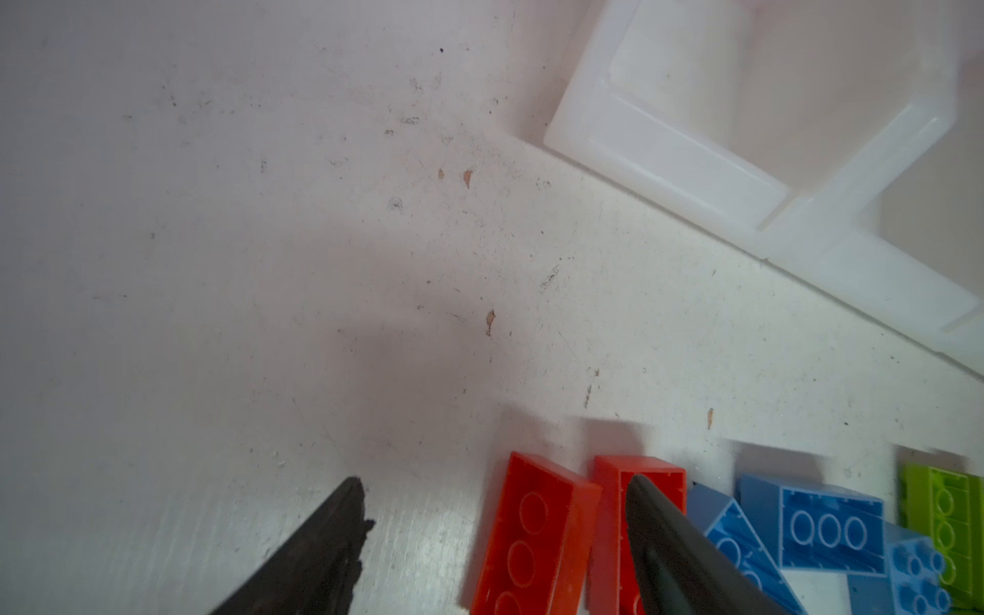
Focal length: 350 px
In gripper-forward terms, how far away is the red rectangular plastic brick at pixel [534, 569] from the tips? Use a full sentence.
Answer:
Along the tool axis, the red rectangular plastic brick at pixel [534, 569] sits beyond the tool tip by 0.7 centimeters.
Which way to the red rectangular plastic brick at pixel [534, 569] from the tool tip, left or right? Use a full sentence.
Answer:
Relative to my fingers, the red rectangular plastic brick at pixel [534, 569] is on my right.
wrist camera: gripper needs up or down to point at the red rectangular plastic brick at pixel [534, 569]? Use a full sentence.
Answer:
As shown by the wrist cam, the gripper reaches the red rectangular plastic brick at pixel [534, 569] in aim by moving down.
